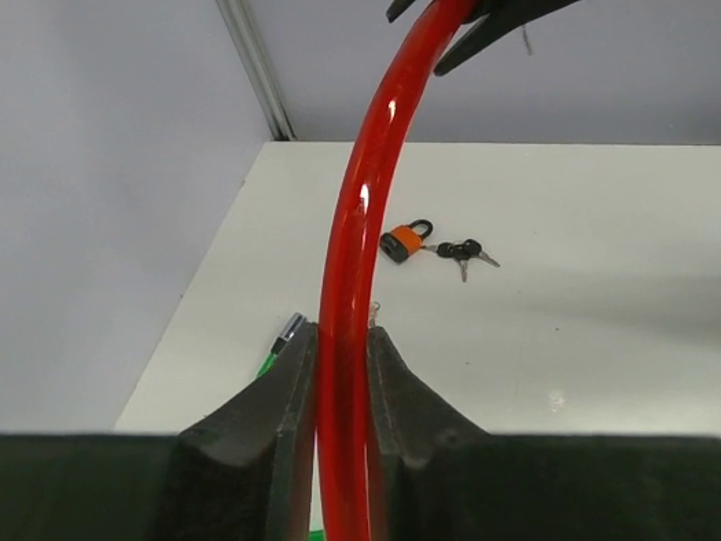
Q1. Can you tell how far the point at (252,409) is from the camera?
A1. 0.087 meters

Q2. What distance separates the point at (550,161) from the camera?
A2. 0.754 meters

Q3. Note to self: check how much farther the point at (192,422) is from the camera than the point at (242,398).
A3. 0.533 meters

